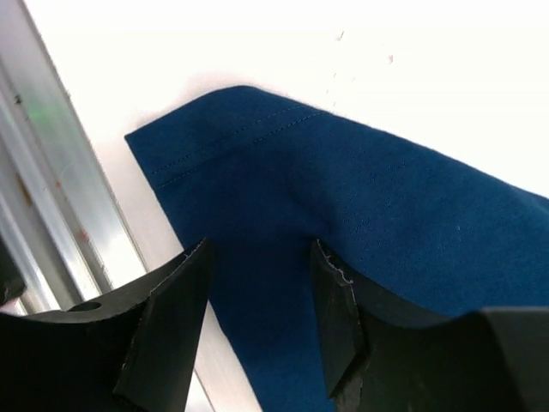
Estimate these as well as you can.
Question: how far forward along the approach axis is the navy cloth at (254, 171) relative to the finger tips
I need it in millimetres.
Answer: 13 millimetres

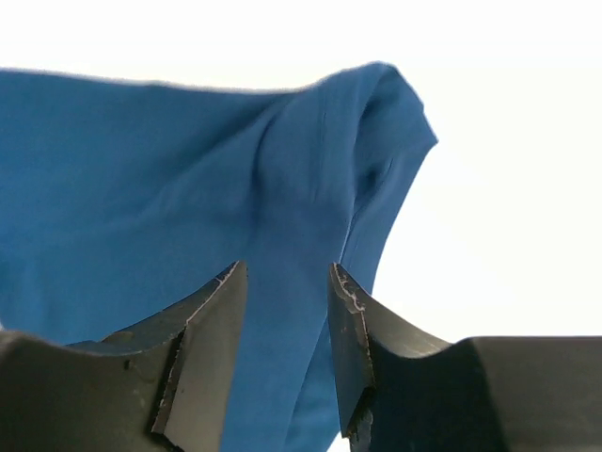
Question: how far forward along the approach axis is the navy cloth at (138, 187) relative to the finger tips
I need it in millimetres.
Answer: 54 millimetres

